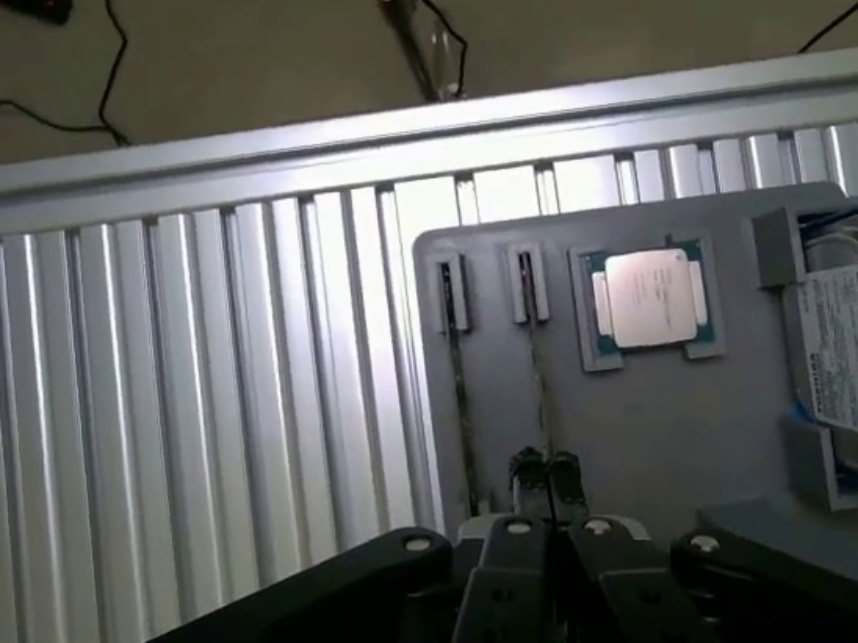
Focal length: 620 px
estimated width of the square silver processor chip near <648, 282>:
0.04 meters
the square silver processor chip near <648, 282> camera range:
0.27 meters
